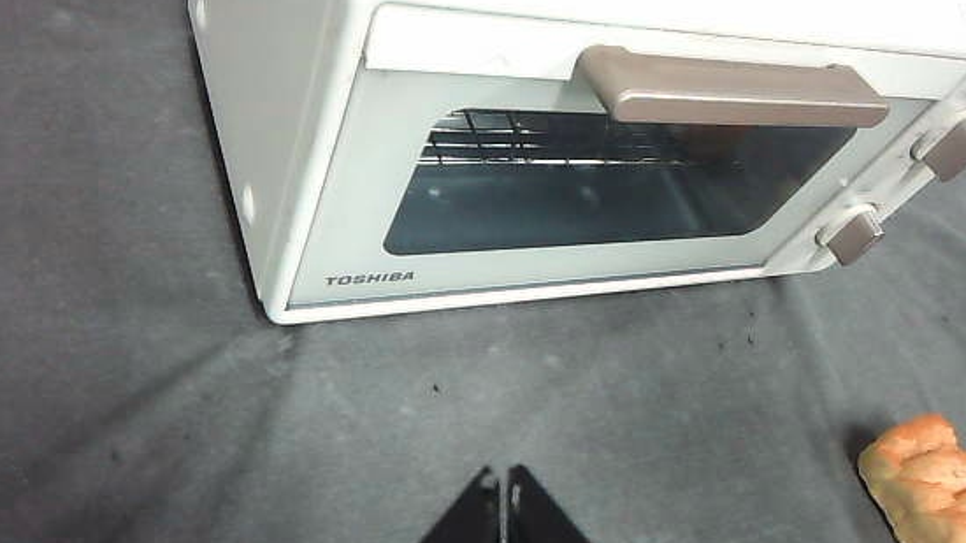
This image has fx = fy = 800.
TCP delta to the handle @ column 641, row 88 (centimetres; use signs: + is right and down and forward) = (+4.3, -4.4, +16.2)
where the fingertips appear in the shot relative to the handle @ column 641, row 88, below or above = below
